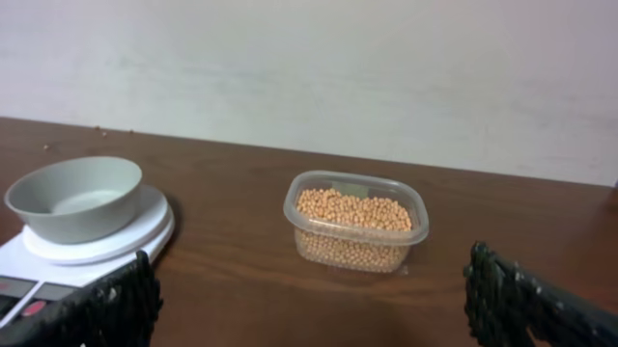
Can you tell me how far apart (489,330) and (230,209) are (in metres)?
0.403

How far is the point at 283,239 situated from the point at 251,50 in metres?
0.349

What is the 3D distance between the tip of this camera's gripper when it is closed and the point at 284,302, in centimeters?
24.4

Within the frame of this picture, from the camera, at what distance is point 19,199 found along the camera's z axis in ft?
1.043

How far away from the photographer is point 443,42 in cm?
52.0

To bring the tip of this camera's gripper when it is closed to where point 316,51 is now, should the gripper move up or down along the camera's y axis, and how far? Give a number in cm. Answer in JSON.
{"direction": "up", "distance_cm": 24.6}

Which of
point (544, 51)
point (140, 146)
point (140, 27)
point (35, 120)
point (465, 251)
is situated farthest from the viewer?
point (35, 120)

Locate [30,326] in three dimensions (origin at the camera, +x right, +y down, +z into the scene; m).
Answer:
(-0.055, 0.031, 0.062)

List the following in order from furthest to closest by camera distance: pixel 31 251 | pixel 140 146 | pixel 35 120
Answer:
pixel 35 120 → pixel 140 146 → pixel 31 251

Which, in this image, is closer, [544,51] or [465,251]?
[465,251]

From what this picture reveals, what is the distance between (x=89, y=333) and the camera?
0.228 feet

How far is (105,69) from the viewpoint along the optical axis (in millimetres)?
602

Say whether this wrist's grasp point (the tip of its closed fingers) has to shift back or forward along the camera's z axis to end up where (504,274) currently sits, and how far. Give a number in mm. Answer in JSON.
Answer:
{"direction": "back", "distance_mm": 19}

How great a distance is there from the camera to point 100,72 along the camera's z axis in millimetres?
606

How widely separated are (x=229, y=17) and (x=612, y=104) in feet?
2.224

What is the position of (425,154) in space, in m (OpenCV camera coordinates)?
(0.234, -0.034, 0.614)

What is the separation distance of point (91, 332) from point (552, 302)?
0.099 metres

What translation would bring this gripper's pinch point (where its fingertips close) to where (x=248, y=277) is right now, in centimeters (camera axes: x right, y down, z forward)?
(-6.3, 8.1, 24.8)

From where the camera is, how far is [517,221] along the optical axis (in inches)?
18.52

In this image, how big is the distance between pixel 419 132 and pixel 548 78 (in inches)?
8.84

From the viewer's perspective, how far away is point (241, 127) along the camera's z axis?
0.629 m

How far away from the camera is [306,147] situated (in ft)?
2.081

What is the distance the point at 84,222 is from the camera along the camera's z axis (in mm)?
292

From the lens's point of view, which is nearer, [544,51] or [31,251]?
[31,251]

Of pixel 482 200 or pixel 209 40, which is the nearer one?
pixel 482 200

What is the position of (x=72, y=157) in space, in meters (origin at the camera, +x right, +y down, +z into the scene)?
(-0.415, -0.026, 0.553)

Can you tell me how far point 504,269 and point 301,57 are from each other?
0.533 meters
